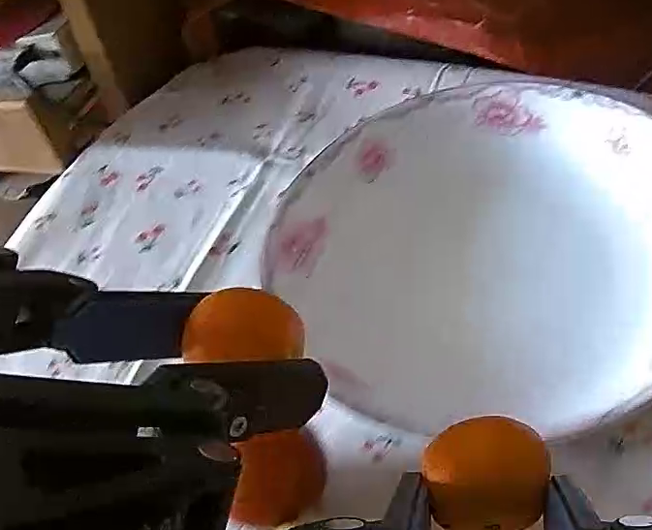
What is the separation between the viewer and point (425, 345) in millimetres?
268

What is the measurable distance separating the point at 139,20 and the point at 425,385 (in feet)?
1.02

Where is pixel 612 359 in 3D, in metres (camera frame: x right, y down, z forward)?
(0.101, 0.033, 0.238)

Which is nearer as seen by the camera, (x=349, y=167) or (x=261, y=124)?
(x=349, y=167)

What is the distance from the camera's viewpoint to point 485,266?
0.937ft

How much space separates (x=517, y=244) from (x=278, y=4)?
22.8 centimetres

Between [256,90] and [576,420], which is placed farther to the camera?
[256,90]

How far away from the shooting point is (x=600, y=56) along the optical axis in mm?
365

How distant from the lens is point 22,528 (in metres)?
0.08

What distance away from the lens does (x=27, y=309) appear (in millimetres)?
170

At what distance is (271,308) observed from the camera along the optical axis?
0.19 metres

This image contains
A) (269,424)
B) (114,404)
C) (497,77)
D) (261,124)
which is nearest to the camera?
(114,404)

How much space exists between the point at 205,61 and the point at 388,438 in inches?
11.97

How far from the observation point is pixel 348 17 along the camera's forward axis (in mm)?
393

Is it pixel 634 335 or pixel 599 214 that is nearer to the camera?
pixel 634 335

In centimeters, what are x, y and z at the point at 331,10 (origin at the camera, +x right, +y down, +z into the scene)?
(-0.1, -14.6, 39.6)

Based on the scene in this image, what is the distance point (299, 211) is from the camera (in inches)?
11.90

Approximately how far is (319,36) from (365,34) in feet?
0.12

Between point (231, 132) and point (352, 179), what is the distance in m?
0.11

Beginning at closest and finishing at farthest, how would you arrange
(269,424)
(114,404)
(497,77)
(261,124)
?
(114,404), (269,424), (497,77), (261,124)

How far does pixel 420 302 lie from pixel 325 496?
86 mm

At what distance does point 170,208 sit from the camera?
14.66 inches

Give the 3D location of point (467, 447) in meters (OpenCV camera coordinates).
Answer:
(0.027, 0.036, 0.137)
